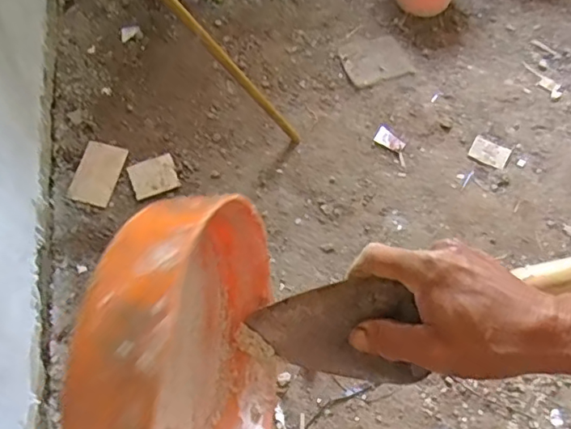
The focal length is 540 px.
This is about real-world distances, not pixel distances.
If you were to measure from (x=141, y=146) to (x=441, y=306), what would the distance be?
136.6cm

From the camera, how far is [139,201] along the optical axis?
4.948 feet

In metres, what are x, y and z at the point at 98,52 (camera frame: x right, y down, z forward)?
(-0.606, -0.525, 1.735)

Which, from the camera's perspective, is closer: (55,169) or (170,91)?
(55,169)

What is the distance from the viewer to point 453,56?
1685 mm

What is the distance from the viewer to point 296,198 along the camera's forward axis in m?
1.51

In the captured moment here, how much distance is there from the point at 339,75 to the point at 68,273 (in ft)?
3.20

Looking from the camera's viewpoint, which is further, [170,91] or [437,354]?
[170,91]

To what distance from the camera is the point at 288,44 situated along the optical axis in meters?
1.73

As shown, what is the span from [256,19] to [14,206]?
98.8 centimetres

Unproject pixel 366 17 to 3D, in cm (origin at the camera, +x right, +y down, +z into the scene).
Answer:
(26.5, -64.2, 174.7)

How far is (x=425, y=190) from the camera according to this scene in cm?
148.5

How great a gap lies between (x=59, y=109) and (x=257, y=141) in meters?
0.60

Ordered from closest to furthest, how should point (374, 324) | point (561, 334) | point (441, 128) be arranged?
point (561, 334) → point (374, 324) → point (441, 128)

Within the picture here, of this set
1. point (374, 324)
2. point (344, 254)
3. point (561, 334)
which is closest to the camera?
point (561, 334)

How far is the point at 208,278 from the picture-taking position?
0.40 metres

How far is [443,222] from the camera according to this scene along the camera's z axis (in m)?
1.42

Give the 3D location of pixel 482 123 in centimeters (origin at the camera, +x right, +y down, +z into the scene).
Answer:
(57.4, -26.5, 156.2)

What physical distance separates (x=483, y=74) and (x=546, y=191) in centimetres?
42.2

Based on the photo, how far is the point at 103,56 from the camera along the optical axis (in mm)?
1732

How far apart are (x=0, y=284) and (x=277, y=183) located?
2.443ft

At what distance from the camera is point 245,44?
5.718 feet

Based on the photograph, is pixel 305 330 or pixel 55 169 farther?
pixel 55 169
